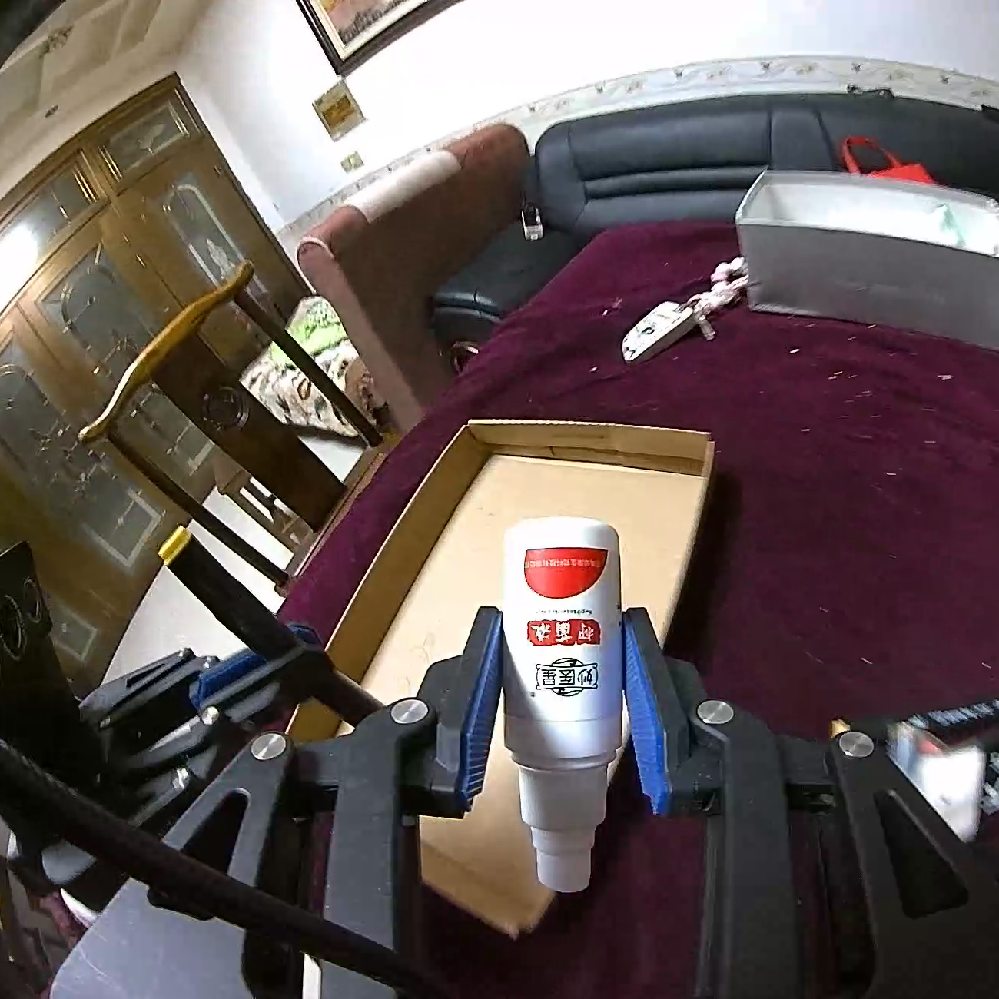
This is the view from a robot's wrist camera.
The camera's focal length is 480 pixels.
the on-screen vertical direction for getting the grey box at (823, 244) to the red label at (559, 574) is down
Pushing the red label to the grey box at (823, 244) moves it, in depth from the camera, farther
toward the white bottle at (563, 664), the camera-relative depth direction for the grey box at (823, 244): closer
With the camera unmoved, the horizontal direction the grey box at (823, 244) must move in to be centred is left.
If the grey box at (823, 244) were picked up and set down at the red label, it would have traveled across the image to the left.
